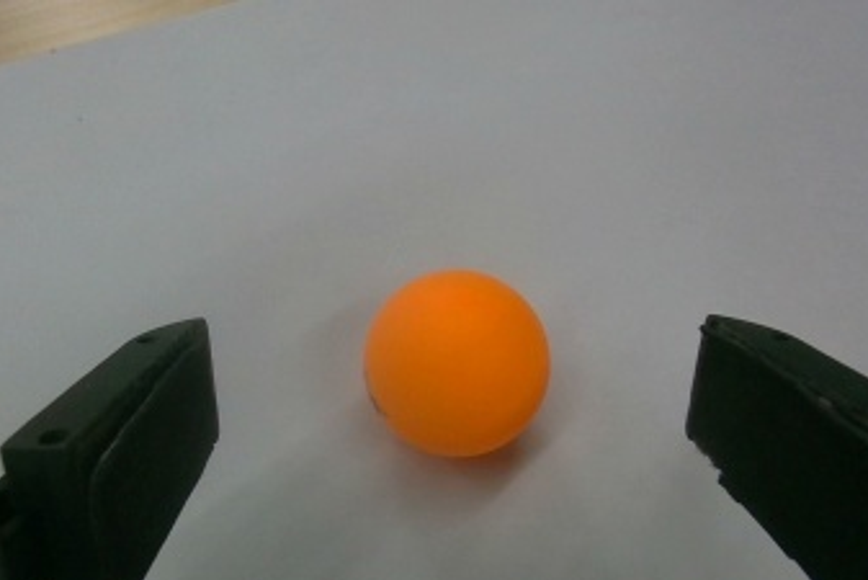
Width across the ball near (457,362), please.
Approximately 3.8 centimetres
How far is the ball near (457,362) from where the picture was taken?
Approximately 10.7 centimetres
